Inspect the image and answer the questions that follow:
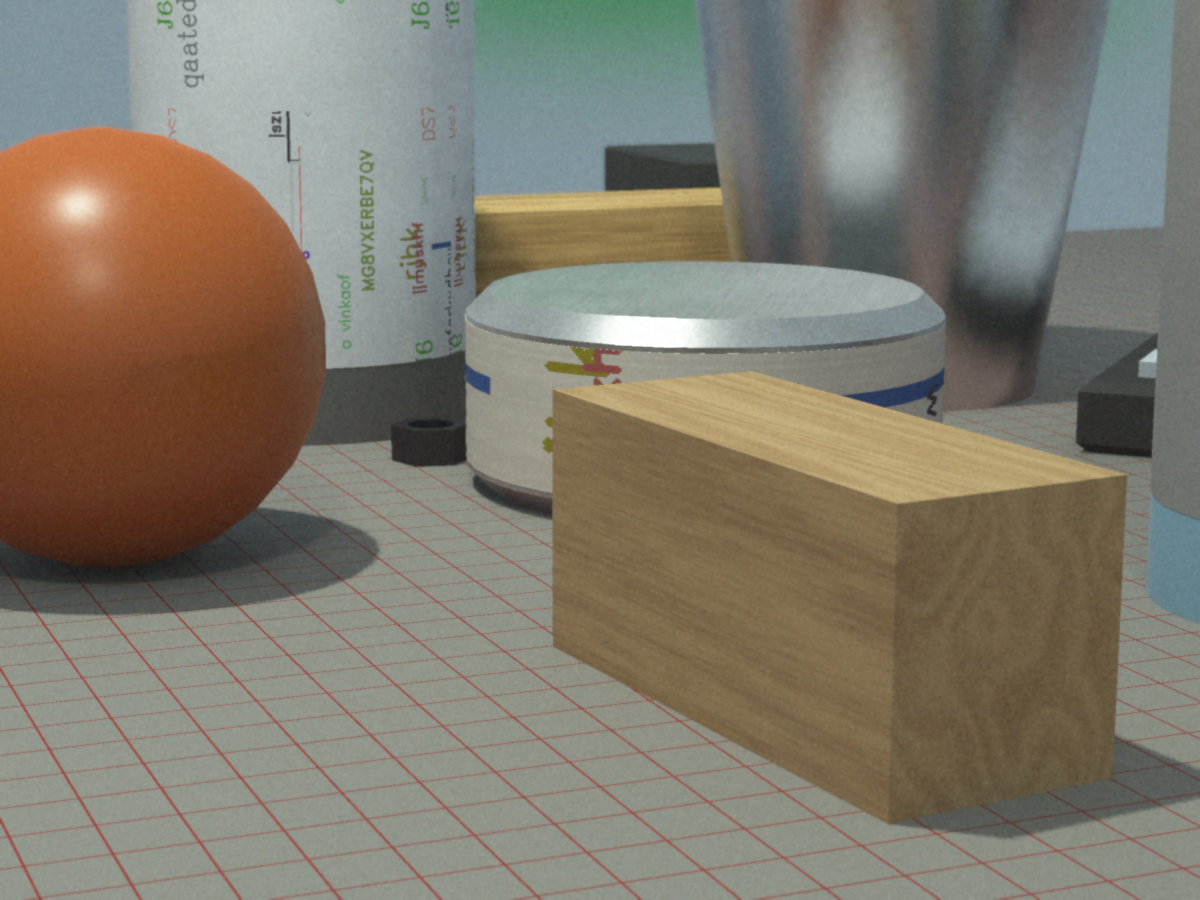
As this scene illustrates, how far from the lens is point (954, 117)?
47.9cm

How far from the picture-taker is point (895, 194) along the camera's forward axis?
484 mm

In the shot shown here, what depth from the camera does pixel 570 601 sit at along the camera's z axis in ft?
1.06

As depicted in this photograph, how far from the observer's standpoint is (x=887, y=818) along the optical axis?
0.854 ft

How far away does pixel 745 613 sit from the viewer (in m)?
0.28

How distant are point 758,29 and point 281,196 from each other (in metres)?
0.10

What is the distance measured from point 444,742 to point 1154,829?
84 millimetres

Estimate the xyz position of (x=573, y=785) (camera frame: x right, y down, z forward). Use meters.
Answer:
(-0.003, 0.038, 0.272)

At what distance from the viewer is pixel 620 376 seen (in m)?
0.39

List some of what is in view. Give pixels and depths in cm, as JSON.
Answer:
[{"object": "block", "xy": [843, 586], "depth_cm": 26.4}, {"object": "ball", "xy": [145, 347], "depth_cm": 33.6}]

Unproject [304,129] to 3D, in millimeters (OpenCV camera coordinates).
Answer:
(-56, -60, 451)

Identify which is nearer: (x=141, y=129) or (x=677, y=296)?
(x=677, y=296)

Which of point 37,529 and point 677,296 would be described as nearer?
point 37,529

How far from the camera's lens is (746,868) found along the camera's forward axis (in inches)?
9.75

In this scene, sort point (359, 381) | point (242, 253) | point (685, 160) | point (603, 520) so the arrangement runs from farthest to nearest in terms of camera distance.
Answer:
point (685, 160)
point (359, 381)
point (242, 253)
point (603, 520)

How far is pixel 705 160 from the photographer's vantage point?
2.086ft

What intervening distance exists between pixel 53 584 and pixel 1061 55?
238 millimetres

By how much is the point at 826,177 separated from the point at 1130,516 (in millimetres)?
113
